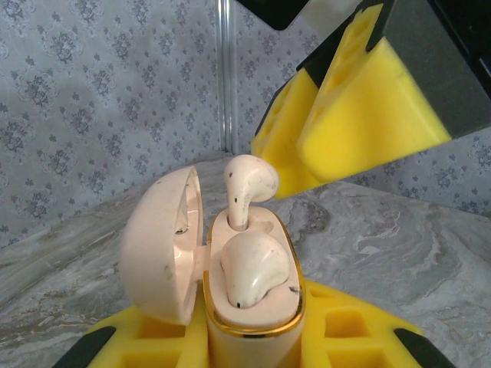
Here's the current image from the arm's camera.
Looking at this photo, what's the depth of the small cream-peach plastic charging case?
2.3 inches from the camera.
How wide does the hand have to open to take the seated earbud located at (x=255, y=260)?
About 0.6 inches, judging by the image.
